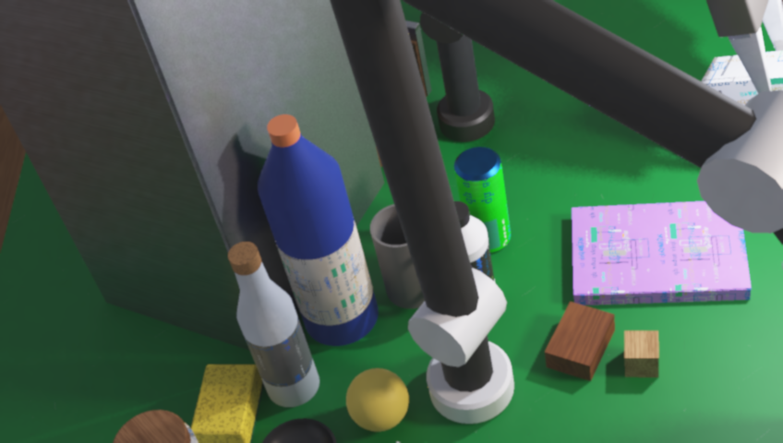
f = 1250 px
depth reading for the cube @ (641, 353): 4ft
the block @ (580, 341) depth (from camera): 4ft
